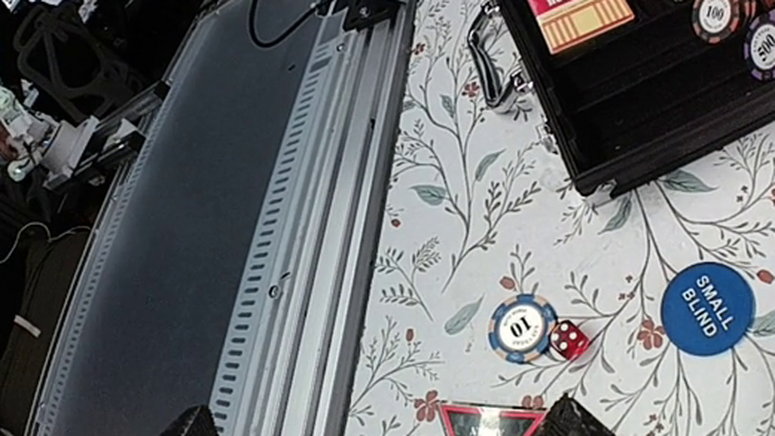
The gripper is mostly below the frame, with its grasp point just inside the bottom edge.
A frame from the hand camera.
1. Is the blue button sitting left or right of the fingertips?
right
2. Along the tool's pointing axis, how far past the tip is the chip near (522, 323)?
about 14.1 cm
3. For the small red die, what's the left/right correction for the gripper?
right: 10.2 cm
4. Along the gripper's pointing direction, would the blue button lie beyond a 7.6 cm advance? Yes or no?
yes
5. tcp to the small red die along the approach axis, how far
about 12.0 cm
